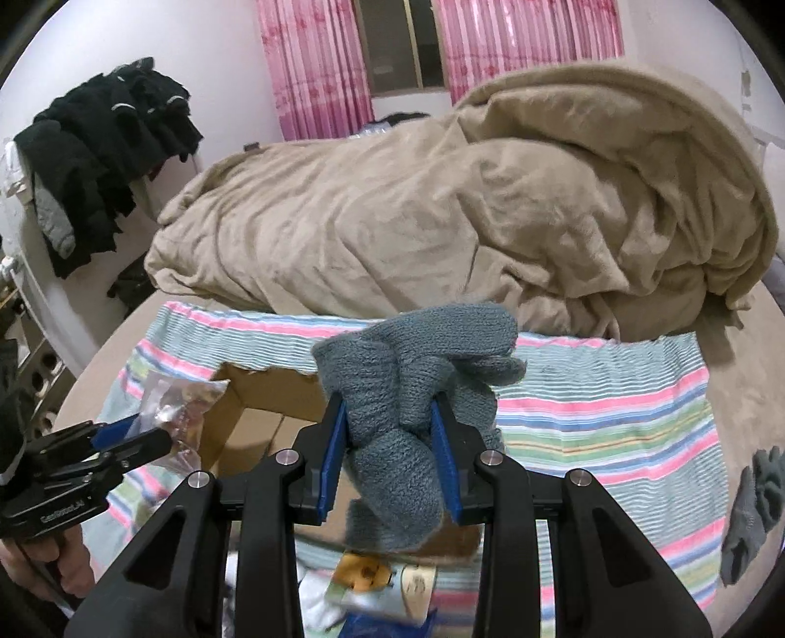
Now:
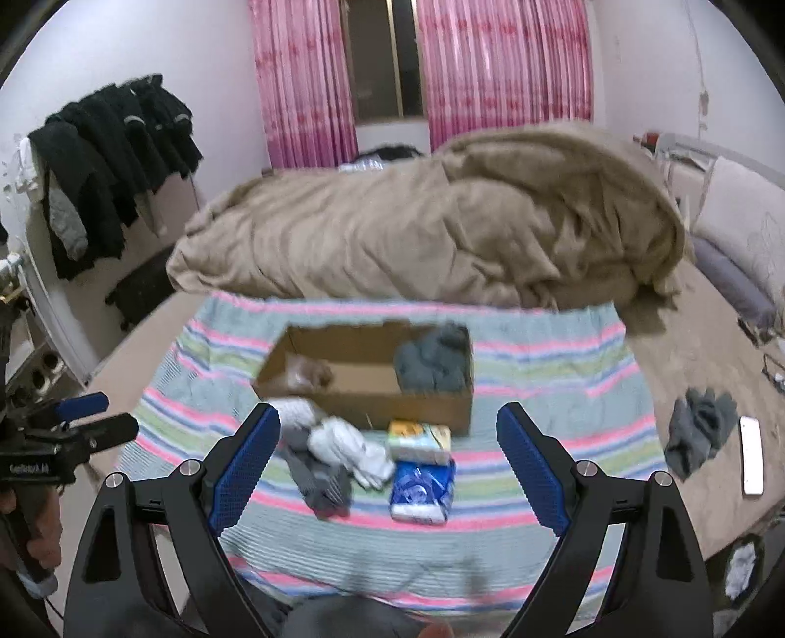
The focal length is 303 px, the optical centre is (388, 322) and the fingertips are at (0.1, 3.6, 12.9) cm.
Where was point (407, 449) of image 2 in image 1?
[360, 609]
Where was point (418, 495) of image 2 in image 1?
out of view
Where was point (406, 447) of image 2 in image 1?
[354, 607]
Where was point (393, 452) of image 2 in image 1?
[337, 605]
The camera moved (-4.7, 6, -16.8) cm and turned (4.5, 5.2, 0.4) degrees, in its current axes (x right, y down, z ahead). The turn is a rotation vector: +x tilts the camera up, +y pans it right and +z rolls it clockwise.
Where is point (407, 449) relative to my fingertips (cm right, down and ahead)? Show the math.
Match in image 1: (360, 609)
Lens distortion: too large to triangulate
Depth: about 27.3 cm
Right of the camera: about 1.9 cm
Down from the camera: about 12.2 cm
From the fingertips = (right, down, depth) - fingertips = (1.9, 12.2, 27.3) - (0.1, 3.6, 12.9) = (1.8, 8.6, 14.4) cm
Would closing now pinch that exact spot? no
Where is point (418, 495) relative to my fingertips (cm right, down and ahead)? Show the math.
Match in image 1: out of view, so can't triangulate
Depth: about 25.3 cm
Right of the camera: about 2.9 cm
Down from the camera: about 16.5 cm
From the fingertips = (right, down, depth) - fingertips = (2.9, 16.5, 25.3) - (0.1, 3.6, 12.9) = (2.8, 12.9, 12.4) cm
Would closing now pinch that exact spot? no
